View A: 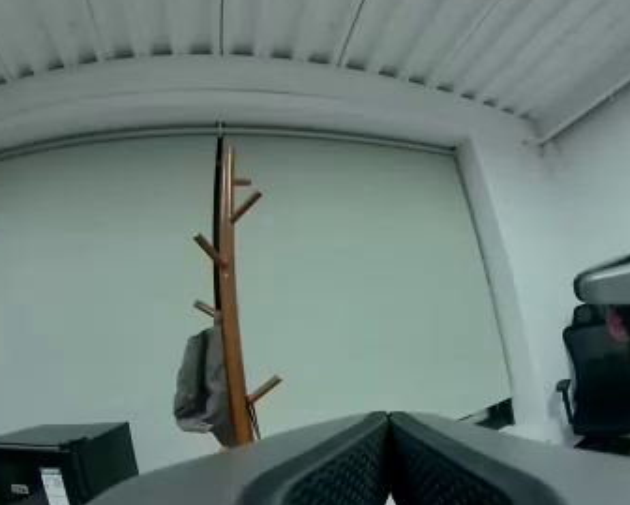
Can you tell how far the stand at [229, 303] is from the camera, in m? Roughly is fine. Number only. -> 0.6
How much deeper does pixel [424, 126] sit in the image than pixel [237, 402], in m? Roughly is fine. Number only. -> 1.3
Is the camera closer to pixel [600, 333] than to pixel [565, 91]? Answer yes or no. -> Yes
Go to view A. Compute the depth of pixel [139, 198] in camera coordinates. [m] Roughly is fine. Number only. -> 1.5
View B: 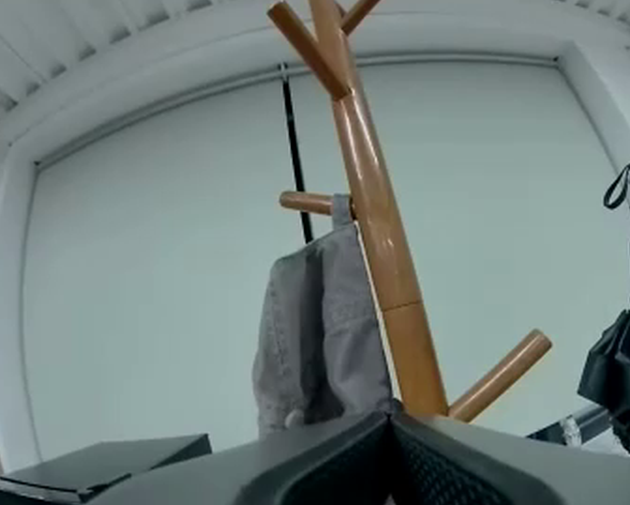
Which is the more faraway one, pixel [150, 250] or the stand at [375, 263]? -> pixel [150, 250]
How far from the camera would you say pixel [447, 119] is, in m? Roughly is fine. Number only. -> 1.2
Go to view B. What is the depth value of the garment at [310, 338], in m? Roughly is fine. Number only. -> 0.2
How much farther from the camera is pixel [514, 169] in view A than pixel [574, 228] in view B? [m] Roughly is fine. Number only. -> 0.9
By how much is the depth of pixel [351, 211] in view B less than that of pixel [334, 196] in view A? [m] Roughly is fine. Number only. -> 1.5
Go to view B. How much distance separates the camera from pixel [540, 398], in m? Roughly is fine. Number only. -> 0.8
